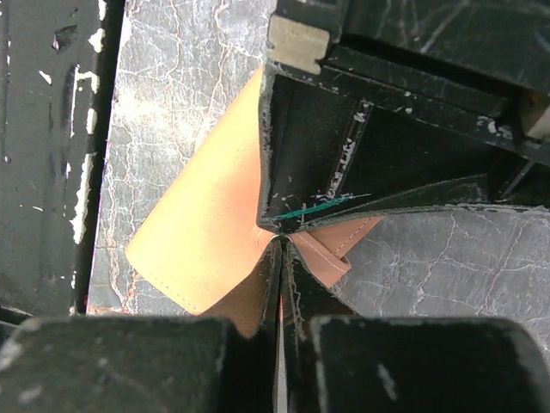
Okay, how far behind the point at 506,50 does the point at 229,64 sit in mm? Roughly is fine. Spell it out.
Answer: One hundred one millimetres
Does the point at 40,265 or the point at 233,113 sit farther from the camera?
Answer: The point at 40,265
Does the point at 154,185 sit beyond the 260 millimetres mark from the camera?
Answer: No
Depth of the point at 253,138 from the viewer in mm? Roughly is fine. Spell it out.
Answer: One hundred forty-two millimetres
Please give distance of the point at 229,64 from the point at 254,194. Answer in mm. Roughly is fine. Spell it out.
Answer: Fifty-five millimetres
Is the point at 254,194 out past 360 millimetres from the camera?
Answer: No
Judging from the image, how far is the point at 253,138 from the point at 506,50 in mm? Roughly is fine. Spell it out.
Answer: Ninety-nine millimetres
